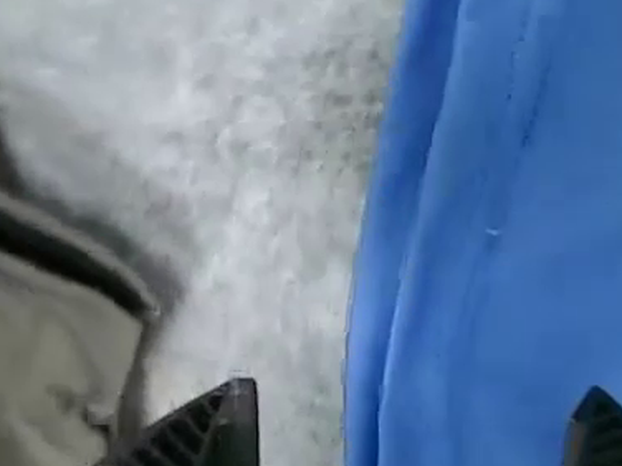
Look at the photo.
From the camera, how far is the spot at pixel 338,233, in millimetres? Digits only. 159
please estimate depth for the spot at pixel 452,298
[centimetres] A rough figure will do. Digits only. 16
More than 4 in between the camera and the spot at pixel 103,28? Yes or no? yes
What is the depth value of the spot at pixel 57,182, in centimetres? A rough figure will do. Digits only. 15
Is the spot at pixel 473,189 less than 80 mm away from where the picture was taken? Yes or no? no
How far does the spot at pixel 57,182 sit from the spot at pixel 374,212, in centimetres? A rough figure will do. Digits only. 6
